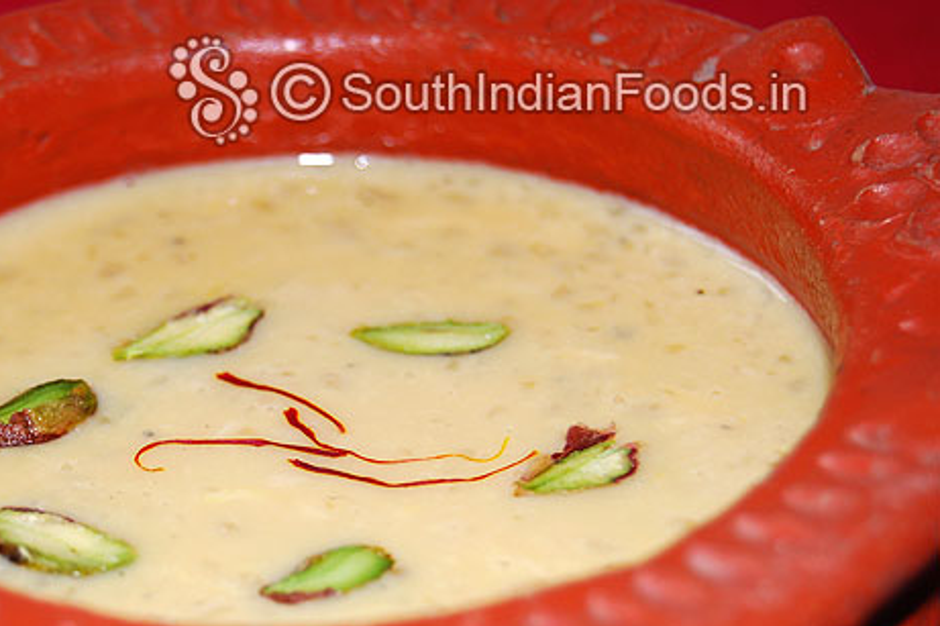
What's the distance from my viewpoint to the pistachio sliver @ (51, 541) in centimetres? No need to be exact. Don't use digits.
Twenty-seven centimetres
